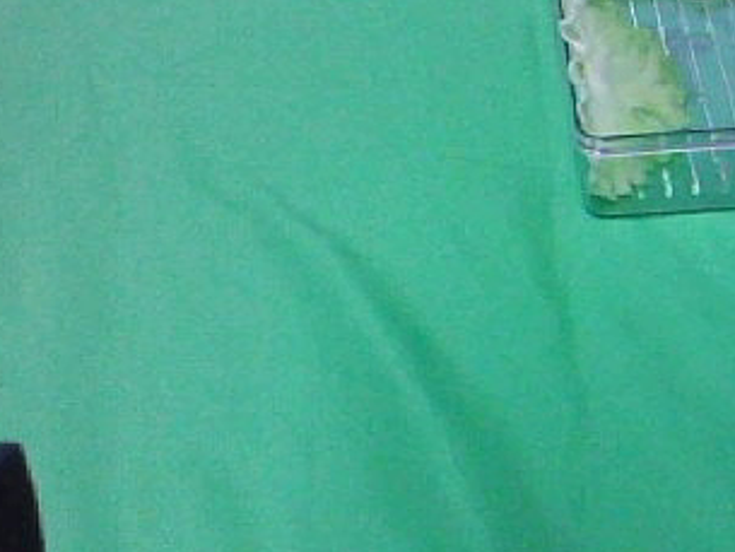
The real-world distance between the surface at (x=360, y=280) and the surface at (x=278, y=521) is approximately ten centimetres.
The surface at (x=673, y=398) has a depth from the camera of forty centimetres.
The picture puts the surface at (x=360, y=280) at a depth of forty-five centimetres.
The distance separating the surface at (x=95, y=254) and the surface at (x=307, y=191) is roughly eight centimetres.
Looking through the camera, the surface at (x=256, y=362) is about forty-three centimetres away.
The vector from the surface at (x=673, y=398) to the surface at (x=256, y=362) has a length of fifteen centimetres.
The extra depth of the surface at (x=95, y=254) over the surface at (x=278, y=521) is eight centimetres.
